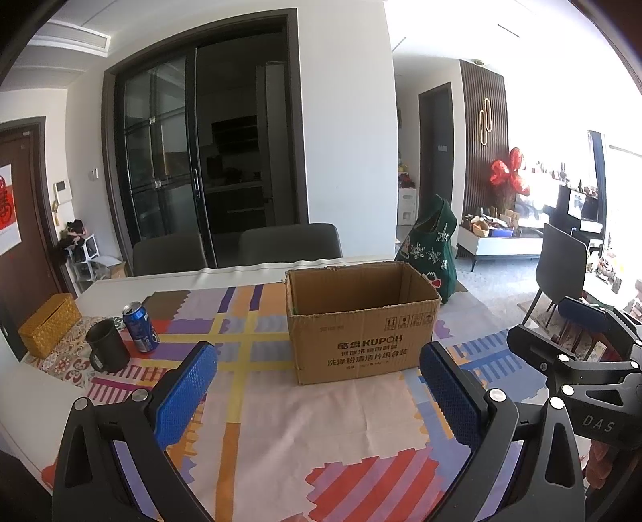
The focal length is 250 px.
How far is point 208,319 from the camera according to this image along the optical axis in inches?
22.38

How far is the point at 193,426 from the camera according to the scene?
30.2 centimetres

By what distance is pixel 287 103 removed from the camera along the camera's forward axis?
1274mm

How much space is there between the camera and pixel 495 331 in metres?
0.452

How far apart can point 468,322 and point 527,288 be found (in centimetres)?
218.0

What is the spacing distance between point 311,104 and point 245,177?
2.363m

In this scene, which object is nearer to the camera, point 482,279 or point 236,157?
point 482,279

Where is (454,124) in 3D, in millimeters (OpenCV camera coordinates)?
(1523, -1654, 2072)

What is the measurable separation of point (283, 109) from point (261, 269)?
1172 mm

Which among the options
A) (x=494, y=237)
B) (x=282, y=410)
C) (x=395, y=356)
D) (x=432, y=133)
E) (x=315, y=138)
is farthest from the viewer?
(x=432, y=133)

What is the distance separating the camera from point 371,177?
1453 mm

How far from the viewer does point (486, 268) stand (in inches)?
88.39

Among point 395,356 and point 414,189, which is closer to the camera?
point 395,356

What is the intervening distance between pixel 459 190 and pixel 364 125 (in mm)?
1638

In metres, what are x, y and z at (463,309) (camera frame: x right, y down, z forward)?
(0.364, 0.092, 0.538)

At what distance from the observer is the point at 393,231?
163.4 cm

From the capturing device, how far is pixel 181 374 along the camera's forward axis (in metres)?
0.081

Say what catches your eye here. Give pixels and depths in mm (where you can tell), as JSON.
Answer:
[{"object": "blue soda can", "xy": [140, 327], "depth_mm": 420}, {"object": "yellow woven box", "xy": [50, 329]}, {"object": "black mug", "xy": [106, 351]}, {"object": "open cardboard box", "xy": [361, 321], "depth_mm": 332}]
